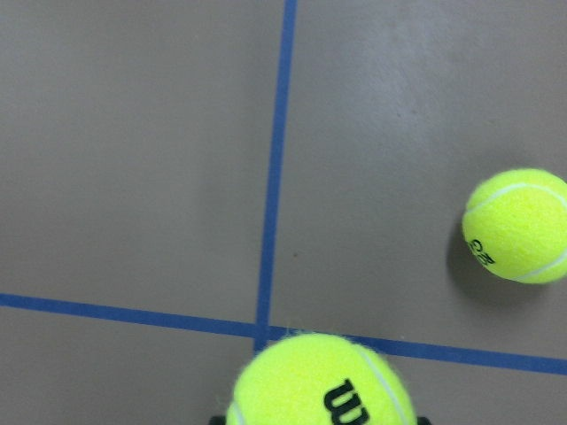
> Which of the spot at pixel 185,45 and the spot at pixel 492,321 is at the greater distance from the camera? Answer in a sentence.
The farther one is the spot at pixel 185,45.
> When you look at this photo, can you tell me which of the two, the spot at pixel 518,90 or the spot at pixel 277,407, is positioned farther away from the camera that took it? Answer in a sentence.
It would be the spot at pixel 518,90.
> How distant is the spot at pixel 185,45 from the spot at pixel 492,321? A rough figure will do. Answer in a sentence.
I'd say 32 cm.
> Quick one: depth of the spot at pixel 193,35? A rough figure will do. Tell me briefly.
34 cm.
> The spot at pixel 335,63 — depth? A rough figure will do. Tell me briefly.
About 32 cm.
